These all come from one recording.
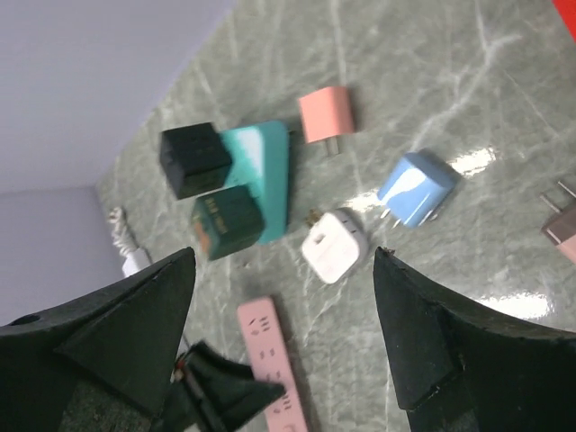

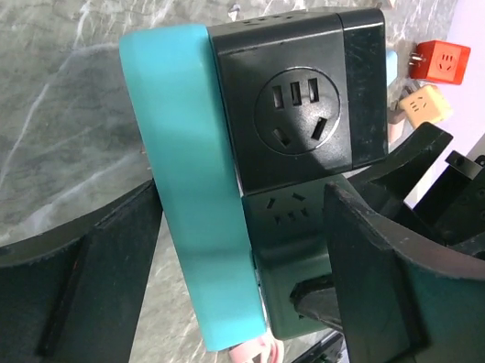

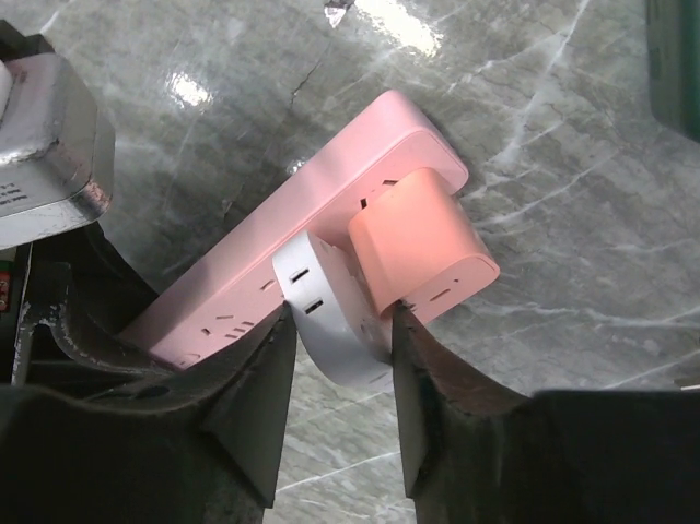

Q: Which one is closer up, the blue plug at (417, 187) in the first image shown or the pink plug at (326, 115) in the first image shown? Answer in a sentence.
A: The blue plug is closest.
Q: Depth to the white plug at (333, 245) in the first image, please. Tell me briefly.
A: Depth: 34.5 cm.
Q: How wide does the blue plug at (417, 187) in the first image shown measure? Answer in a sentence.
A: I'd estimate 4.3 cm.
